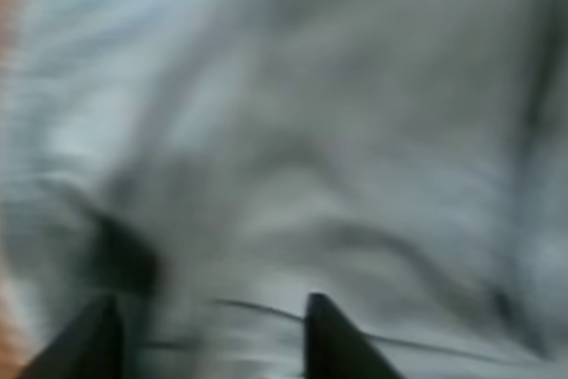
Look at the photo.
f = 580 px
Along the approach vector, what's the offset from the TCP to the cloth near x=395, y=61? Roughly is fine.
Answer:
About 4 cm along the axis.
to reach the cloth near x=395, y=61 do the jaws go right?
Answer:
yep
